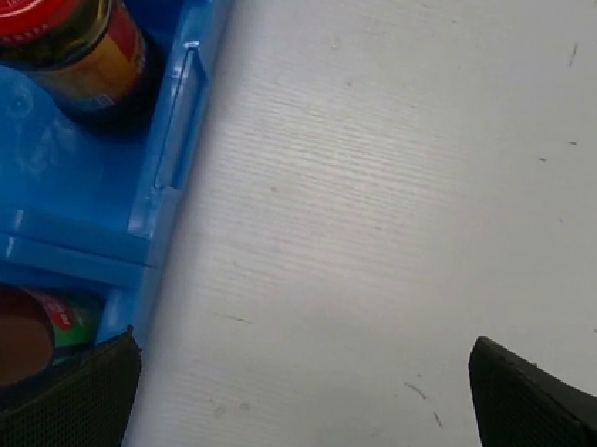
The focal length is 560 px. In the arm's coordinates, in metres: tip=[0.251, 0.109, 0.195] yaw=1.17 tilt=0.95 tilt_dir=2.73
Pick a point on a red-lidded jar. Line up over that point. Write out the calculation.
Red-lidded jar: pixel (33, 2)
Going straight down, the gripper lands at: (311, 332)
Gap right in the picture ≈ -0.100 m
Gap up in the picture ≈ 0.121 m
Picture right, in the arm's axes = (cos(yaw), sin(yaw)) = (cos(1.17), sin(1.17)) = (0.390, 0.921)
Picture up, in the arm's axes = (-sin(yaw), cos(yaw)) = (-0.921, 0.390)
Move = gap right · picture right + gap up · picture up = -0.100 · (0.390, 0.921) + 0.121 · (-0.921, 0.390) = (-0.150, -0.045) m
Target = tip + move = (0.251, 0.109) + (-0.150, -0.045) = (0.101, 0.064) m
Distance to move = √((-0.150)² + (-0.045)²) = 0.157 m
Lined up to begin with (within 0.02 m)? 0.157 ≥ 0.02, so no
